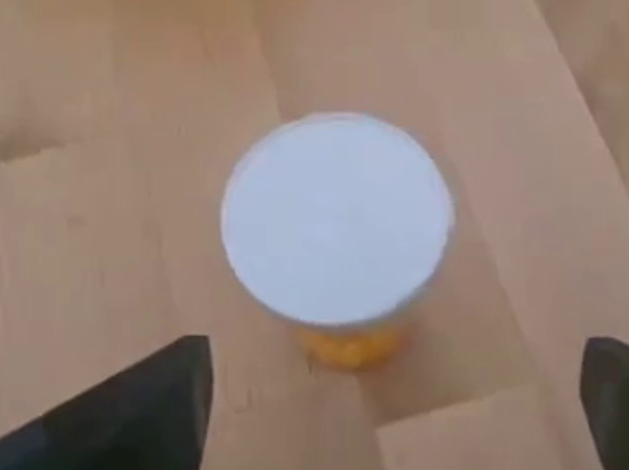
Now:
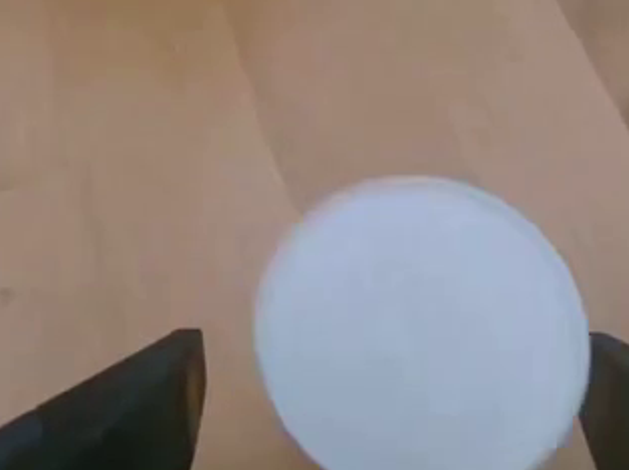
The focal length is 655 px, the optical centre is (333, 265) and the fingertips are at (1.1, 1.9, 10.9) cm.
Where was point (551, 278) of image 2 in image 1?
[437, 202]
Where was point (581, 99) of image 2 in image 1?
[543, 71]
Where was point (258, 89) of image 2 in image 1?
[273, 66]
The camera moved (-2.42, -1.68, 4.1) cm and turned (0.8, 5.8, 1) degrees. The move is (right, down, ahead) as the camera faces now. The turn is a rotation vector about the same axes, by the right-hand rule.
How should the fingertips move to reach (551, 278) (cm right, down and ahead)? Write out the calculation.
Match in image 1: (437, 202)
Lens distortion: small
Without the rotation = (437, 202) rotated by (-0.8, -5.8, -1) degrees = (369, 211)
Shift in x = 369 - 551 = -182 px
Pixels from centre = 369 - 333 = 36 px
Depth = (focal length * move right - pixels from centre * move ahead) / shift = (655 * (-2.42) - 36 * 4.1) / (-182) = (-1585.1 - 147.6) / (-182) = -1732.7 / (-182) = 9.5 cm
Right of the camera = (x - centre x) * depth / focal length = (551 - 333) * 9.5 / 655 = 3.2 cm
Down from the camera = (y - centre y) * depth / focal length = (278 - 265) * 9.5 / 655 = 0.2 cm
Offset = (right, down, depth) - fingertips = (3.2, 0.2, 9.5) - (1.1, 1.9, 10.9) = (2.1, -1.7, -1.4) cm
Is that point where the fingertips would close? no
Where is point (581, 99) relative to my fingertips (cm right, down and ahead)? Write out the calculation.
Match in image 1: (543, 71)
Lens distortion: small
Without the rotation = (543, 71) rotated by (-0.8, -5.8, -1) degrees = (468, 83)
Shift in x = 468 - 581 = -113 px
Pixels from centre = 468 - 333 = 135 px
Depth = (focal length * move right - pixels from centre * move ahead) / shift = (655 * (-2.42) - 135 * 4.1) / (-113) = (-1585.1 - 553.5) / (-113) = -2138.6 / (-113) = 18.9 cm
Right of the camera = (x - centre x) * depth / focal length = (581 - 333) * 18.9 / 655 = 7.2 cm
Down from the camera = (y - centre y) * depth / focal length = (99 - 265) * 18.9 / 655 = -4.8 cm
Offset = (right, down, depth) - fingertips = (7.2, -4.8, 18.9) - (1.1, 1.9, 10.9) = (6.1, -6.7, 8.0) cm
Is that point where the fingertips would close? no
